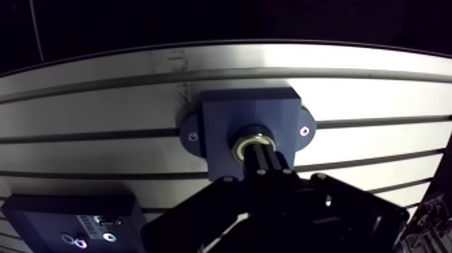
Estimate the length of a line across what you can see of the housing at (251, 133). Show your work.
Physical size ≈ 11.9 cm
Edge pixels: (179, 137), (315, 130)
Size in pixels = √((315 − 179)² + (137 − 130)²) = 136 px
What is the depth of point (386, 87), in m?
0.207
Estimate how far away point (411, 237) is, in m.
1.540
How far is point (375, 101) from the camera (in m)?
0.214
